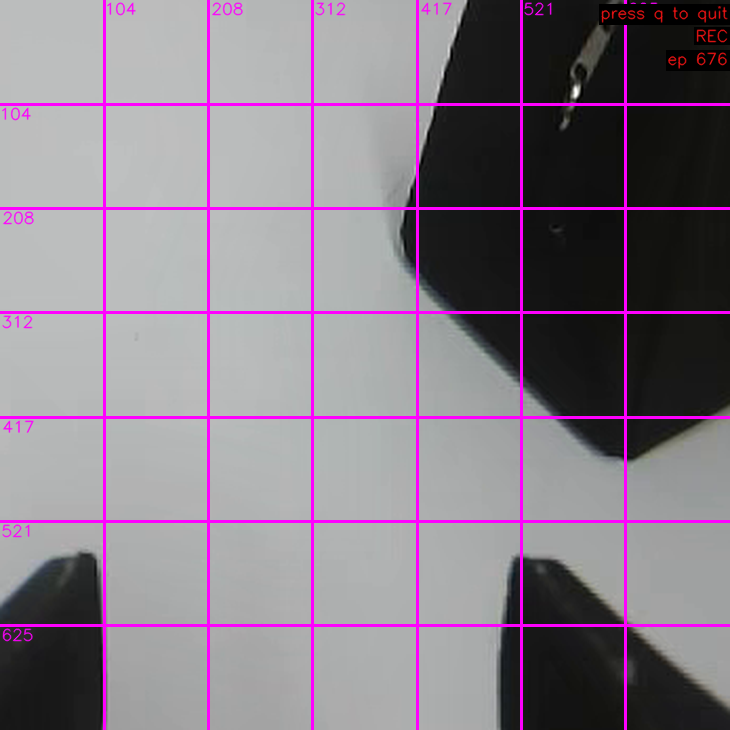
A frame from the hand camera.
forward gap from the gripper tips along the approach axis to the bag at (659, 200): 236 mm
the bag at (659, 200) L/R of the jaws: Right
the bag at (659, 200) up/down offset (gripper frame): 3 mm up
